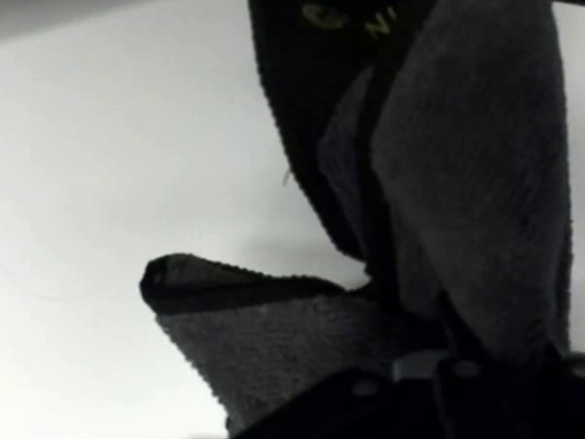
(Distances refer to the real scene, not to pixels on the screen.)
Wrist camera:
The spot at (96, 6) and the spot at (375, 377) are 275 mm apart.
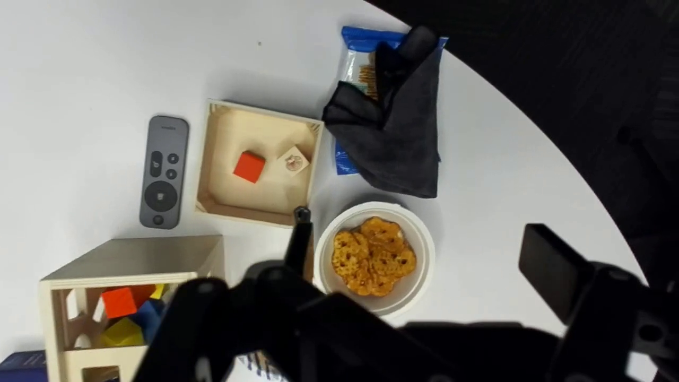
The spot at (637, 33) and the spot at (648, 27) are 44 mm apart.
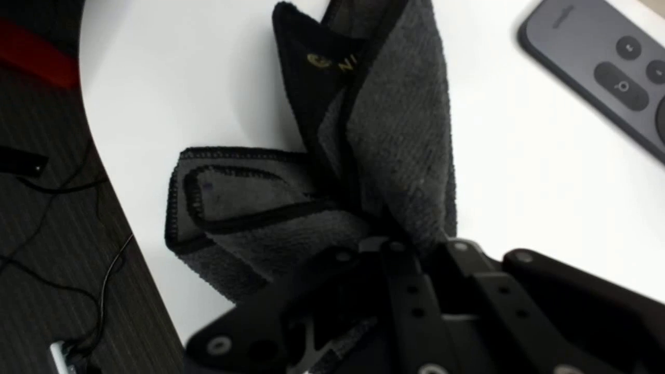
The spot at (613, 133) and the spot at (16, 354) are 1244 mm apart.
